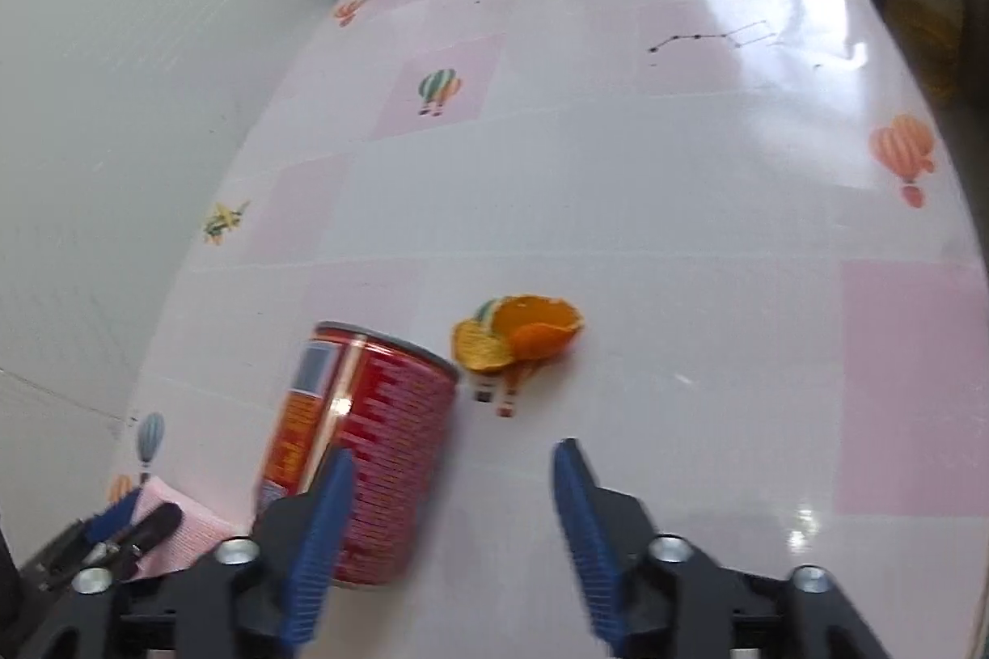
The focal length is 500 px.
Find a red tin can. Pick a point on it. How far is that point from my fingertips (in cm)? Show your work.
Where the fingertips would meet: at (460, 471), depth ≈ 12.9 cm
Red tin can: at (377, 395), depth ≈ 16.8 cm
Forward = object depth - fingertip depth = 16.8 - 12.9 = 3.9 cm
Right of the fingertips ≈ -2.8 cm
Down from the fingertips ≈ -1.6 cm
Distance = √(forward² + right² + down²) = √(3.9² + (-2.8)² + (-1.6)²) = 5.1 cm
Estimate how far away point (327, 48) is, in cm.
46.9
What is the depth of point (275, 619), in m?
0.063
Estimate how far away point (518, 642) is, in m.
0.158
